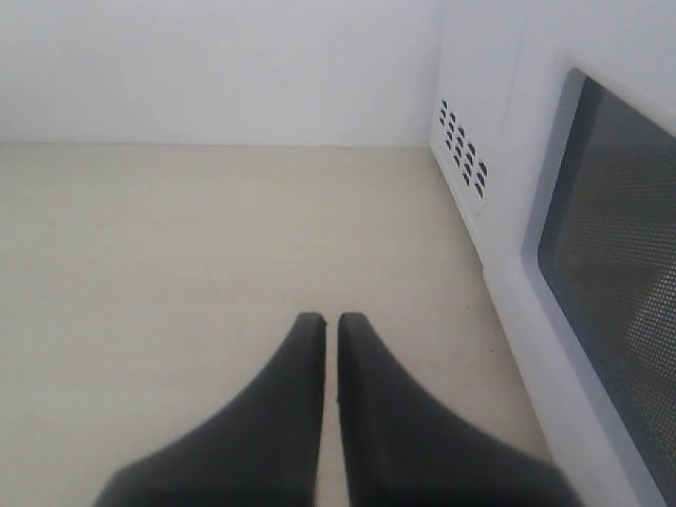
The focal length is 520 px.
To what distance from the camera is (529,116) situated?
1.131ft

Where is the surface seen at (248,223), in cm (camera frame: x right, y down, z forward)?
(-8.7, -0.7, 51.7)

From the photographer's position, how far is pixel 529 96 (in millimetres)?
345

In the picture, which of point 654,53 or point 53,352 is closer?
point 654,53

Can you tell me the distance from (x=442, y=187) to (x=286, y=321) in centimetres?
27.0

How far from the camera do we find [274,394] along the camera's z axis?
0.080 m

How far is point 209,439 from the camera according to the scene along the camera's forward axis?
0.065 metres

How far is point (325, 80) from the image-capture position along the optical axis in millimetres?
608

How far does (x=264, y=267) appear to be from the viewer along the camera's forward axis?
0.456 meters

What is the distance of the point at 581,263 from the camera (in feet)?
0.971

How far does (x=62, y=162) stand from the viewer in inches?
24.62

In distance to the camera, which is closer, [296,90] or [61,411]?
[61,411]

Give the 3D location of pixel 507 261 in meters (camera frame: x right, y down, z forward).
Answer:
(0.125, 0.023, 0.380)

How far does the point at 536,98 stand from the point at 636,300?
0.147 meters

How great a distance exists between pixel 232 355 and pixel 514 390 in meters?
0.194

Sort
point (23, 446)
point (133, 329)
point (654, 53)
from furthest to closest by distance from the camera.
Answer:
point (133, 329), point (23, 446), point (654, 53)

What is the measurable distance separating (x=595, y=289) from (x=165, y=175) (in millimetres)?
472

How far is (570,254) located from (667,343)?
0.090m

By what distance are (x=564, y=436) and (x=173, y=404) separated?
23.5cm

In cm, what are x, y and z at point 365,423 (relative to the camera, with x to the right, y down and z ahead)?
(0.4, 2.7, 7.2)

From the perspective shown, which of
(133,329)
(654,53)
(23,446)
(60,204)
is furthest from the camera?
(60,204)

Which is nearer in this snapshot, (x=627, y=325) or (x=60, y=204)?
(x=627, y=325)

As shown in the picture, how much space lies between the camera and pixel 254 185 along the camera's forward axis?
584 millimetres
